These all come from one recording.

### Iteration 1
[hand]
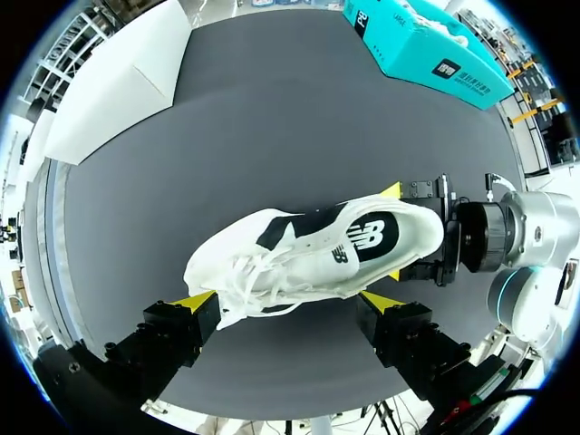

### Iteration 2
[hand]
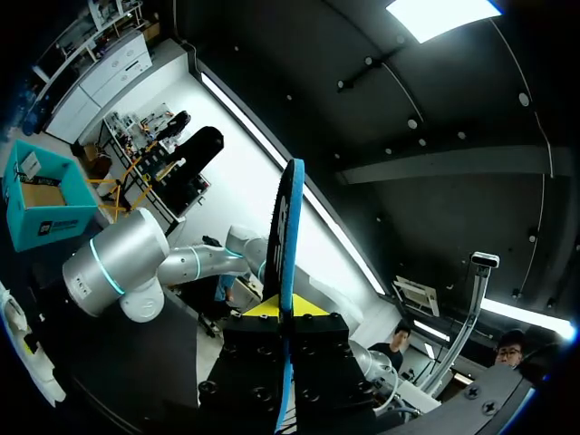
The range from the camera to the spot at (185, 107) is two hundred sixty-three centimetres.
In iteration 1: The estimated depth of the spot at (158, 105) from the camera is twenty-four centimetres.
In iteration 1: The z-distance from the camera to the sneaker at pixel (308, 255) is seventeen centimetres.
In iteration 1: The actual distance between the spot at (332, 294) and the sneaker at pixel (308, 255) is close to five centimetres.
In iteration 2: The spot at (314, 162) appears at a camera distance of three hundred twenty-one centimetres.
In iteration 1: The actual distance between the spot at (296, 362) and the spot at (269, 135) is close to thirty-five centimetres.
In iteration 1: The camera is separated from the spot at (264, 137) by twenty-five centimetres.
